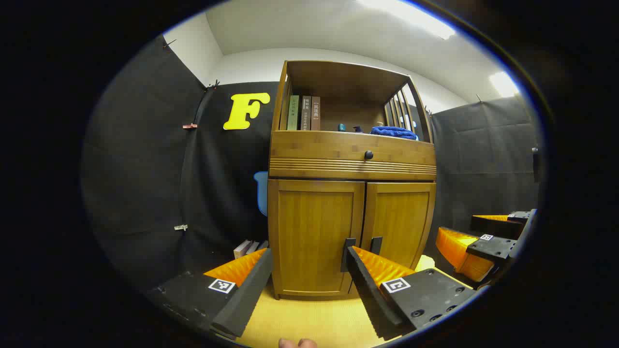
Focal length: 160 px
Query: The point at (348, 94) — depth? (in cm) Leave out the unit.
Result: 77.3
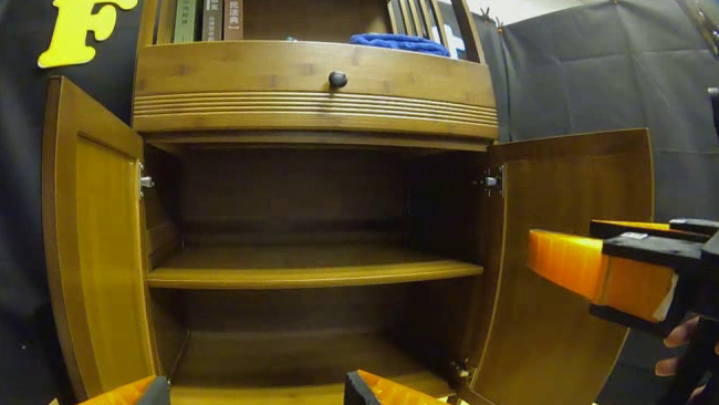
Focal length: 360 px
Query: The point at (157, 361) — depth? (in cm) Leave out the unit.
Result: 42.8
